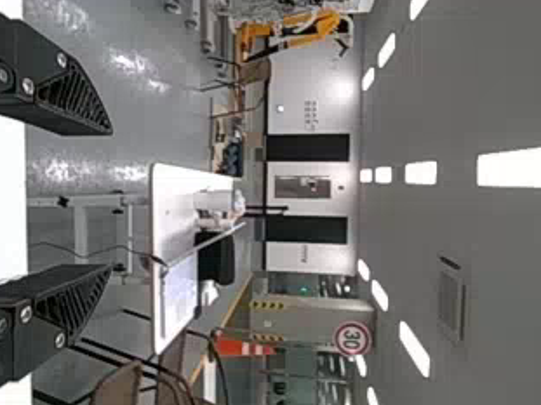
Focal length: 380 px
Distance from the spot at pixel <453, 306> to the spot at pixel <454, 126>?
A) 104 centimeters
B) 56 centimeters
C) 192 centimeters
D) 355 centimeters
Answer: C)
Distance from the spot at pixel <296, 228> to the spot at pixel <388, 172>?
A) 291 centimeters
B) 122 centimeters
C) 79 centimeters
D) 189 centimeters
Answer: A)
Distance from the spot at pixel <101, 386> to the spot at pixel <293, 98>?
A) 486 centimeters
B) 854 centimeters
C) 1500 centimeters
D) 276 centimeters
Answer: B)
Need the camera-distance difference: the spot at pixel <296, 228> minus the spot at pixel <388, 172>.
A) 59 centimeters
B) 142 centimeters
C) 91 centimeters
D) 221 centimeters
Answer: D)
